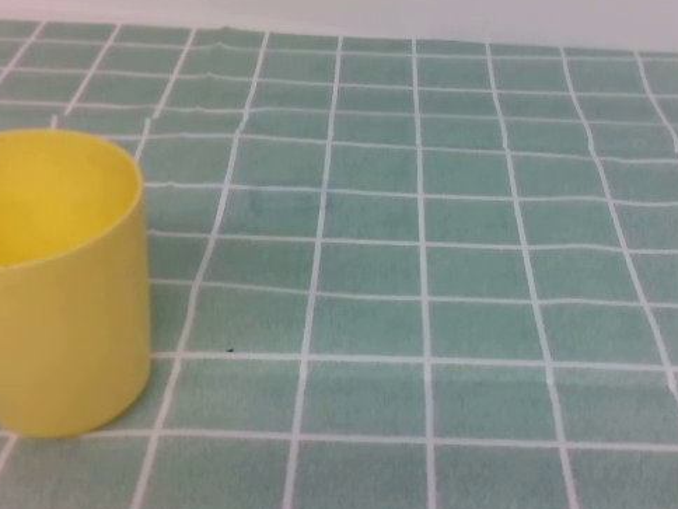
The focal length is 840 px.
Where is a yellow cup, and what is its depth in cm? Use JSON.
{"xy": [63, 268], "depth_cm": 24.5}
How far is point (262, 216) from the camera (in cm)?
41.0
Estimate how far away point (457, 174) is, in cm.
45.2
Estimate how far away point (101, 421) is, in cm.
29.9
